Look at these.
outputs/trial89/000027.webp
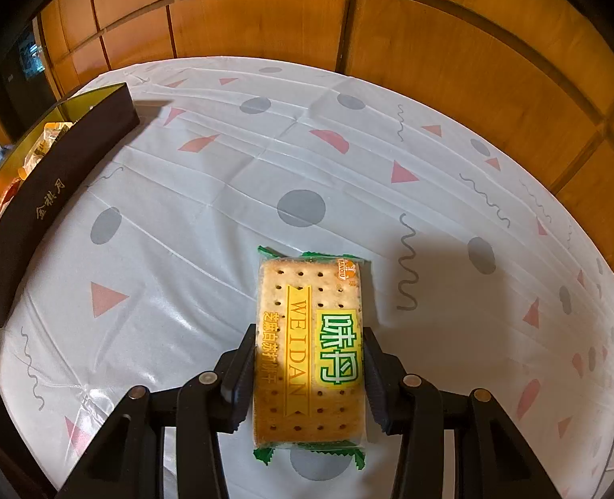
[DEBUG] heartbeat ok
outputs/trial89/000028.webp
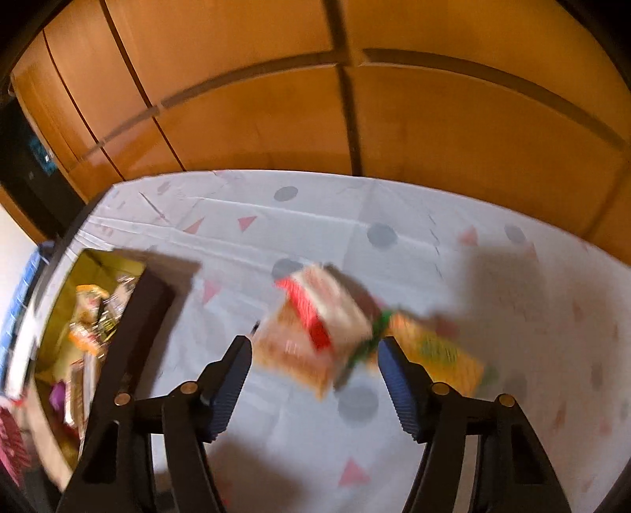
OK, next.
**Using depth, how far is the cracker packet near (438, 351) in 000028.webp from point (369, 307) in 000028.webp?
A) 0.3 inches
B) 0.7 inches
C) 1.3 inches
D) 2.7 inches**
D

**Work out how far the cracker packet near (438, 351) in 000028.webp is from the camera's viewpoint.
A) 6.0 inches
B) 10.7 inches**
A

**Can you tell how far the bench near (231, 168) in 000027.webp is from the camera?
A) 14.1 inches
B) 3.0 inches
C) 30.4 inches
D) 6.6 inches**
D

